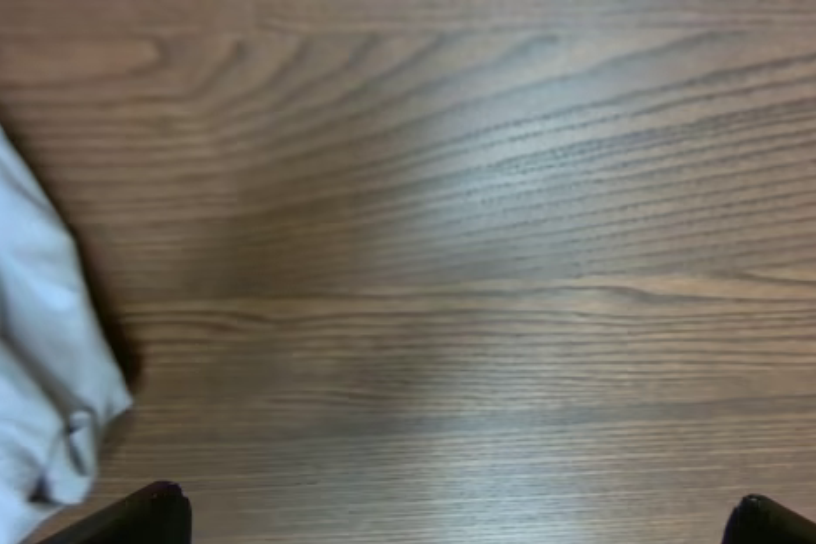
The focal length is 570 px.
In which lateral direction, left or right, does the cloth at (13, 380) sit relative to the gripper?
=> That's left.
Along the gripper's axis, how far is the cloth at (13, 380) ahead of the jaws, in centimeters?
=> Roughly 11.9 centimeters.
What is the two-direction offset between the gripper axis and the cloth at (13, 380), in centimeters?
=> Move 18.0 centimeters to the left and 5.1 centimeters down.
